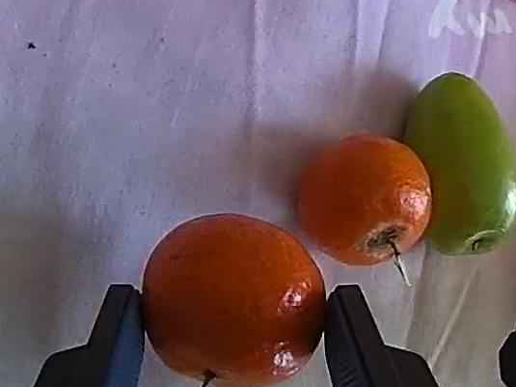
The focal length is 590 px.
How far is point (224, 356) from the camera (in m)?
0.108
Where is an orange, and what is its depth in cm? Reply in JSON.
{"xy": [229, 287], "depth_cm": 10.8}
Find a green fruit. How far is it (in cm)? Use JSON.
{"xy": [459, 138], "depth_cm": 16.9}
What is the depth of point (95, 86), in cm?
16.0
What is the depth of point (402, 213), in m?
0.153
